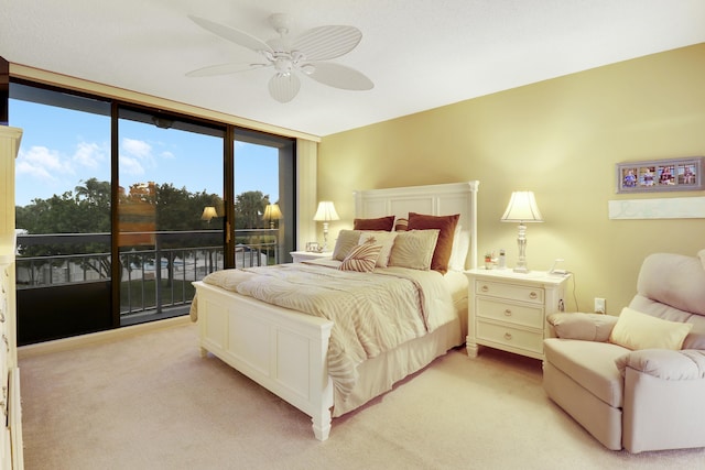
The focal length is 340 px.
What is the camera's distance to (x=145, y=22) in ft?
7.33

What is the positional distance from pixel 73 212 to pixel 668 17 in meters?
5.24

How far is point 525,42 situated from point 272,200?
144 inches

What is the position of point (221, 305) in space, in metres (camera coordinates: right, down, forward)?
(-1.04, 0.56, 2.71)

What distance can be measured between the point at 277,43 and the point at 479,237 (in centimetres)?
259

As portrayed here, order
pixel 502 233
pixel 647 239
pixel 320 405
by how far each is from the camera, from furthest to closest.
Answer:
pixel 502 233, pixel 647 239, pixel 320 405

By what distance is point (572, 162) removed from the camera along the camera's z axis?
296 centimetres

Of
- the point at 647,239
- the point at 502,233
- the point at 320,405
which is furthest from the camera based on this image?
the point at 502,233

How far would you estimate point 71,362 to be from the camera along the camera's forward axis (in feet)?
9.49

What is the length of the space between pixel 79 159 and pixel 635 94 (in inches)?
202

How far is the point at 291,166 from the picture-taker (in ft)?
16.9

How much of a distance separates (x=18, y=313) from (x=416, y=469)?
12.5 feet

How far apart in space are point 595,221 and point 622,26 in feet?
4.67

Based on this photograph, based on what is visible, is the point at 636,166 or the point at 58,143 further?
the point at 58,143

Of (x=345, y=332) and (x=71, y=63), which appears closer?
(x=345, y=332)

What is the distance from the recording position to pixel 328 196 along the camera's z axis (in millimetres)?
5137

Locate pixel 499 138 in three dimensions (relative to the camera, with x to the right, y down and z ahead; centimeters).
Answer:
(146, -96, 338)

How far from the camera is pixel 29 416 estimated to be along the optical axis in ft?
6.86

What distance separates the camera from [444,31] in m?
2.30

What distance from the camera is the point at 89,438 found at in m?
1.90

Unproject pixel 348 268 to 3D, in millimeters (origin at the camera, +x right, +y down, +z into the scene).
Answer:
(-34, 289, 2975)

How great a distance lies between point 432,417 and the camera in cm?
207
